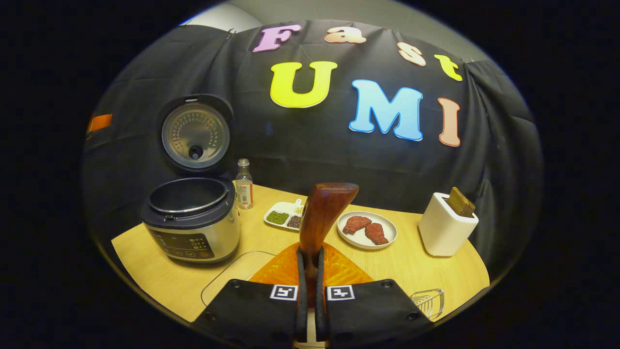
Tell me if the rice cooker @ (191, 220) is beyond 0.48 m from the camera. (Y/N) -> N.
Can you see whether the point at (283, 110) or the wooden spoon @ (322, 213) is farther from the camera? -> The point at (283, 110).
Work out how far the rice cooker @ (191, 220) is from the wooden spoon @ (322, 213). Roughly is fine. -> 0.24 m.
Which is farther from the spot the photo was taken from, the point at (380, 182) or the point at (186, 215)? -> The point at (380, 182).
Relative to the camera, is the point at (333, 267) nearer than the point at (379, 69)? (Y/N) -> Y.
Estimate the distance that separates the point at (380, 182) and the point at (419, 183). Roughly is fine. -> 0.23 m.
